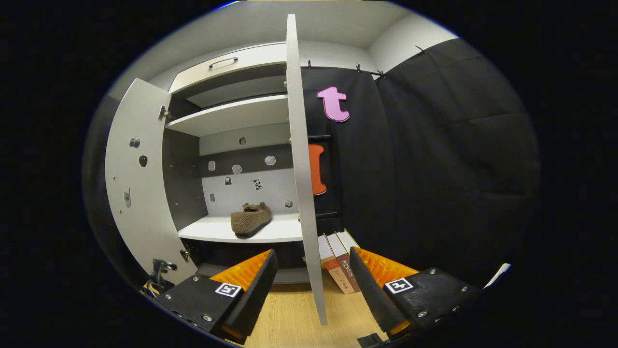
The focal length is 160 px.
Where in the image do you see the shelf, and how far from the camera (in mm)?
(278, 228), 502 mm

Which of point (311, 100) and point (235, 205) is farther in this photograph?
point (311, 100)

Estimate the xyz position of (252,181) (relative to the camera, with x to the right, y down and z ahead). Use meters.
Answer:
(-0.272, 0.021, 0.705)

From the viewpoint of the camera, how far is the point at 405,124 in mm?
821

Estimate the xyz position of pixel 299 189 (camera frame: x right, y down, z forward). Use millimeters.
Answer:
(-10, 13, 145)

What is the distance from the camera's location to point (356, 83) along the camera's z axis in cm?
88.9

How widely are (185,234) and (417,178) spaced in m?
1.20

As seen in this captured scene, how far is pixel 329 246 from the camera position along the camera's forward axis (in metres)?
0.46

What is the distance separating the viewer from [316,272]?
0.512 ft

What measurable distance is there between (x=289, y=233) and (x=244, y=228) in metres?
0.14

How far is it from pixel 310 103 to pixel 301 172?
88.7 cm

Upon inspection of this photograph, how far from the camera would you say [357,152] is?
0.89m

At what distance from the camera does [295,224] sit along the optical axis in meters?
0.53

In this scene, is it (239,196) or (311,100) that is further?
(311,100)

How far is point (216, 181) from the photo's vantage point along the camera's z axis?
0.68 meters

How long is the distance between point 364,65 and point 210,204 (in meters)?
1.59

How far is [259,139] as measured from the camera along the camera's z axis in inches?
27.28

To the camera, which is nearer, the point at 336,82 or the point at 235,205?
the point at 235,205
